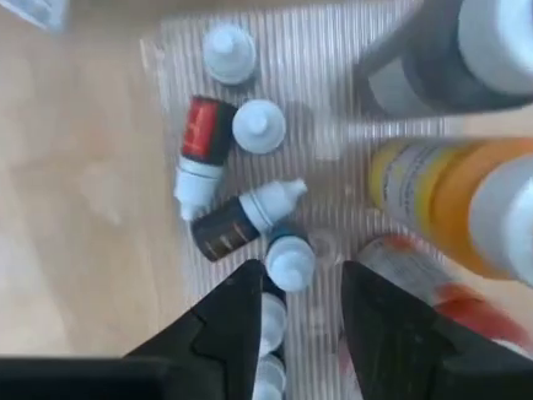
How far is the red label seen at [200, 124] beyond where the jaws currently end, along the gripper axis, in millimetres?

about 53 mm

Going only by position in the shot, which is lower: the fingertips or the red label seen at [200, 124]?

the fingertips

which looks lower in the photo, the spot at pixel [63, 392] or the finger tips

the spot at pixel [63, 392]

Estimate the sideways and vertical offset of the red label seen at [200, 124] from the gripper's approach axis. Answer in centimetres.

left: 3.4 cm; up: 3.7 cm

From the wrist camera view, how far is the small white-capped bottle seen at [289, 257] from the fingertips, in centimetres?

about 3.0 cm

